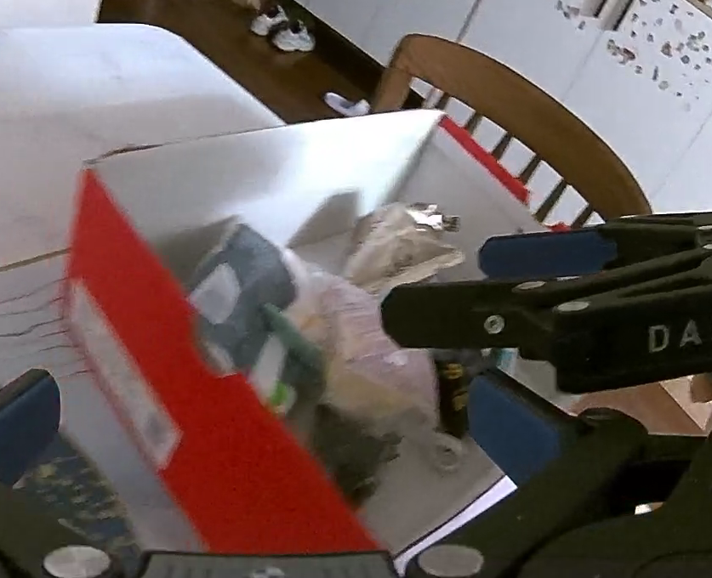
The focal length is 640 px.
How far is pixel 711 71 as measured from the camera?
1526mm

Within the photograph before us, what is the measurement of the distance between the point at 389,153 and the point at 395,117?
0.03 m

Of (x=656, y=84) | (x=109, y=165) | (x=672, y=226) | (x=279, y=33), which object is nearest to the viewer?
(x=672, y=226)

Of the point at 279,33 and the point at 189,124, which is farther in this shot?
the point at 279,33

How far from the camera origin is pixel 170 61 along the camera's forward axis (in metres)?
0.56

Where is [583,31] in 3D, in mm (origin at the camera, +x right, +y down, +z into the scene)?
(710, -749, 1725)

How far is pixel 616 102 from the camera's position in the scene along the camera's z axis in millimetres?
1740

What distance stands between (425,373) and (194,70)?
0.39m

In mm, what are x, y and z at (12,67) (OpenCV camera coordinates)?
(-284, -182, 452)

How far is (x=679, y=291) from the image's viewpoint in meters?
0.14

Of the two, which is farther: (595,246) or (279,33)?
(279,33)

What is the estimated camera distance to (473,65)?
85.4 cm

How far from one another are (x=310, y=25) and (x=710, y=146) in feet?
5.46

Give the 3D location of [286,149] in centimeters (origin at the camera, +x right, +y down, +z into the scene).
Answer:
(-3.9, -7.9, 35.3)

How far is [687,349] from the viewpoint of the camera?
13.5 cm

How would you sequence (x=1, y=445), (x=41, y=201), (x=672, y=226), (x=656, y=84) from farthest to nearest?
(x=656, y=84) → (x=41, y=201) → (x=672, y=226) → (x=1, y=445)

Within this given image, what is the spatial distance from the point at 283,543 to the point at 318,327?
146 mm

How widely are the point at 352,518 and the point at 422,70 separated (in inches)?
30.74

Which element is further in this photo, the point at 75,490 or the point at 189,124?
the point at 189,124

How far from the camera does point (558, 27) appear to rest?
5.821ft

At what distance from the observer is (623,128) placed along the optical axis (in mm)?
1752

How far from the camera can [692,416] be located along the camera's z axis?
6.038ft

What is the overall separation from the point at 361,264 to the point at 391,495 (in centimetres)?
14.4
